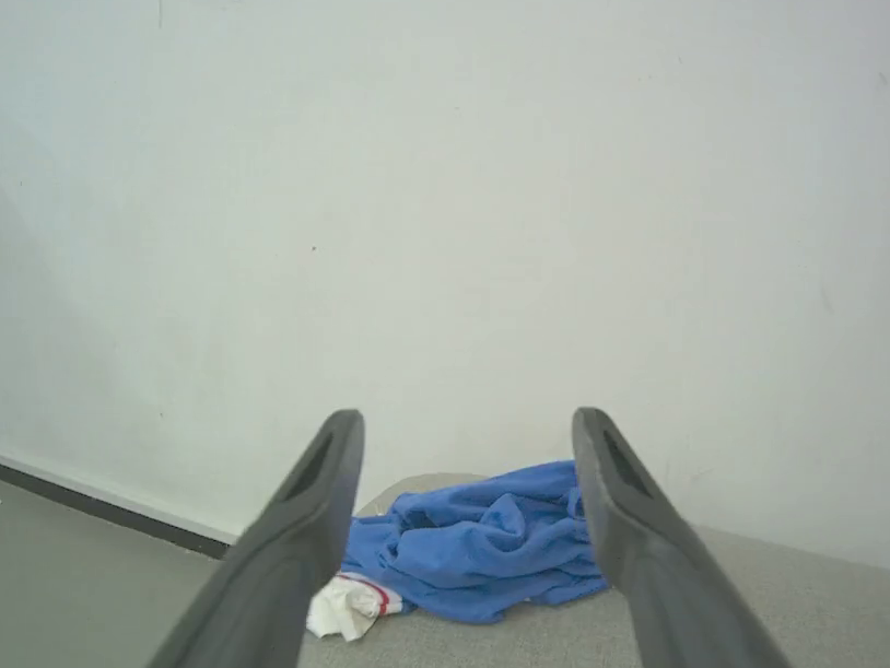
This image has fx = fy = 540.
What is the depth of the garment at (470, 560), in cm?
36.5
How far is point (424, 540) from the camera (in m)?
0.37
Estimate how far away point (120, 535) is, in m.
1.05
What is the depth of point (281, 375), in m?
0.84
